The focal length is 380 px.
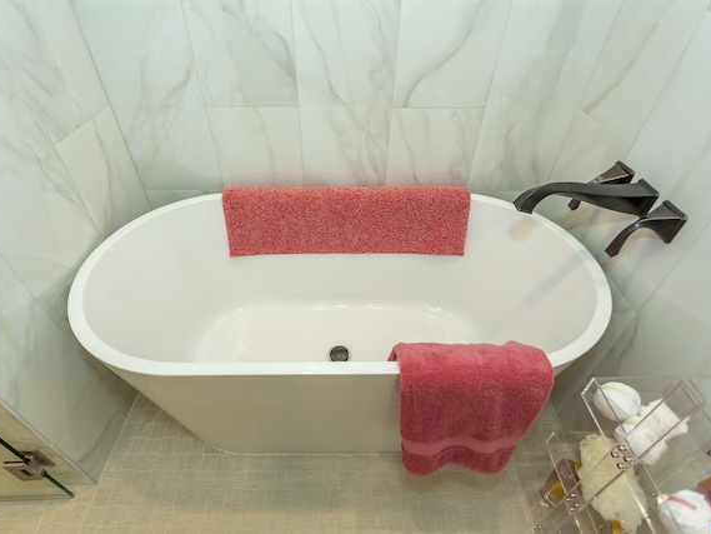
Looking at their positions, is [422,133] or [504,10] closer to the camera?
[504,10]

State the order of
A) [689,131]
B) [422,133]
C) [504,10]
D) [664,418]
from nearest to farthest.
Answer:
1. [664,418]
2. [689,131]
3. [504,10]
4. [422,133]

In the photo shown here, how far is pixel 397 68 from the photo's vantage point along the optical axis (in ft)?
3.69

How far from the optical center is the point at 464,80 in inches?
45.4

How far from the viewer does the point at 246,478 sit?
3.87 ft

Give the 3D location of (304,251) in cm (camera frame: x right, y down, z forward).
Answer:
(-19, -5, 138)

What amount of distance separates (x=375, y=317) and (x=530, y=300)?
21.3 inches

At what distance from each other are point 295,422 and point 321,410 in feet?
0.36

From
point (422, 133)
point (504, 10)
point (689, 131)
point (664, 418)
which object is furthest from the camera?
point (422, 133)

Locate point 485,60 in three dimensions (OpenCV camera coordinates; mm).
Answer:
(375, -597, 1123)

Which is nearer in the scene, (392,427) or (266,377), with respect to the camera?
(266,377)

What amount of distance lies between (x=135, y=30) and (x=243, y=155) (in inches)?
17.1

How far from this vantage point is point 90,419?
1.13 meters

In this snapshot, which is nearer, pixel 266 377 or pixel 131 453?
pixel 266 377

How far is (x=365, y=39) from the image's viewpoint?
1.07 meters

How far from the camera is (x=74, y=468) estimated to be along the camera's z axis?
1078 millimetres

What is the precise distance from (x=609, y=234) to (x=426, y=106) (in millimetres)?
645

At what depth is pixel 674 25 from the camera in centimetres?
88

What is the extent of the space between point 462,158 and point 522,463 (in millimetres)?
1006

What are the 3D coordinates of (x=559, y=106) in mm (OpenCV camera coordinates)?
(631, -497, 1213)

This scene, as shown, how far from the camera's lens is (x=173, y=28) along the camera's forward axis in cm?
104

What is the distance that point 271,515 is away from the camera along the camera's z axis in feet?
3.63

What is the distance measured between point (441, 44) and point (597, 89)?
0.47 m
